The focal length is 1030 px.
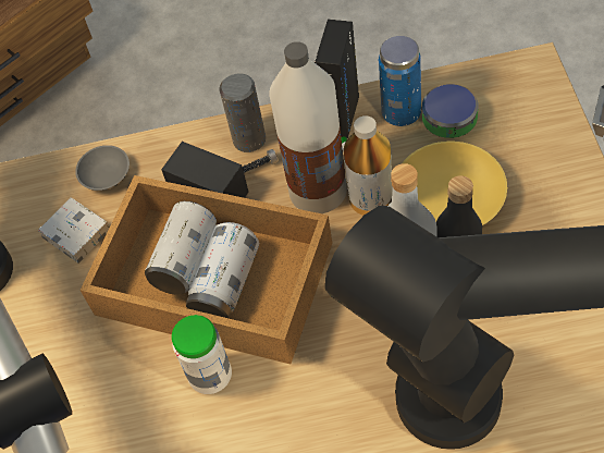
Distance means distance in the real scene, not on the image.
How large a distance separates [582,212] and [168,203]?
1.983ft

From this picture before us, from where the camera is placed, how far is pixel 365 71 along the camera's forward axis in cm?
275.5

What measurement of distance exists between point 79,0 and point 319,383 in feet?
4.811

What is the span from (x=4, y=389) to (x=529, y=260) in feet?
1.895

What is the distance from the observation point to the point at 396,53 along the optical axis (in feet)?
4.916

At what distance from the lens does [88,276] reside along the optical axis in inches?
56.42

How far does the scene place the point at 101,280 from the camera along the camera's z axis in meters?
1.458

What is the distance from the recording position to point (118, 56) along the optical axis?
9.450 feet

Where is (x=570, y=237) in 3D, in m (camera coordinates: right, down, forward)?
(0.254, 0.011, 0.983)

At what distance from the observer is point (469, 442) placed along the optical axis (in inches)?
51.62

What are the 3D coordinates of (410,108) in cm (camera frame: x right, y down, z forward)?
(16.5, -17.9, 157.3)

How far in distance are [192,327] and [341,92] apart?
16.95 inches

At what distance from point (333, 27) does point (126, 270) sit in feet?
1.534

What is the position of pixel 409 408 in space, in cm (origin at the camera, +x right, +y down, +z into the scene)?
(13.7, 23.3, 132.3)

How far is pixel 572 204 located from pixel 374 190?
29.0 cm

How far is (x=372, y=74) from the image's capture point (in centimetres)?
274.7

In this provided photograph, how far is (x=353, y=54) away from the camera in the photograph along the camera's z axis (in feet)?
5.082

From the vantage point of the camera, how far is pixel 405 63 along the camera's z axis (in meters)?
1.489
